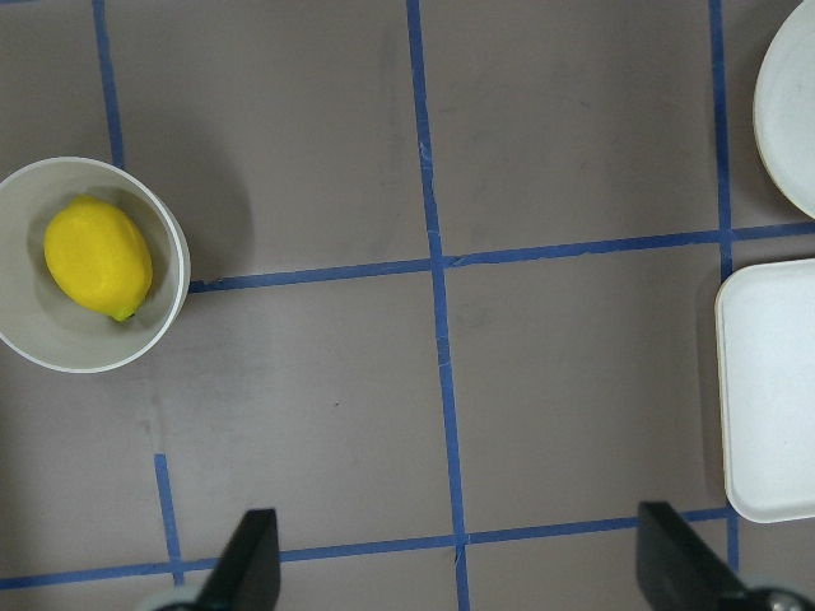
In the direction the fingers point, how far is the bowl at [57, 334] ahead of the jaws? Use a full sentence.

The remaining forward travel before the fingers are even with the bowl at [57, 334] is 11.4 in.

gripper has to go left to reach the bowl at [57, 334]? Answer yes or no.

Yes.

